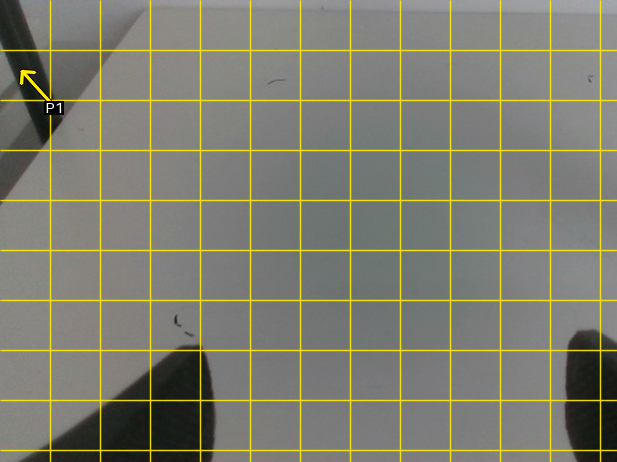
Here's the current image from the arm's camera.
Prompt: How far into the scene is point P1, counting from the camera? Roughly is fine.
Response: Close to 385 millimeters.

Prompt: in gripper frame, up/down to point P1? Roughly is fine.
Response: Just 33 millimeters up.

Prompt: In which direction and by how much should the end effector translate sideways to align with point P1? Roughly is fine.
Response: I'd say 235 millimeters left.

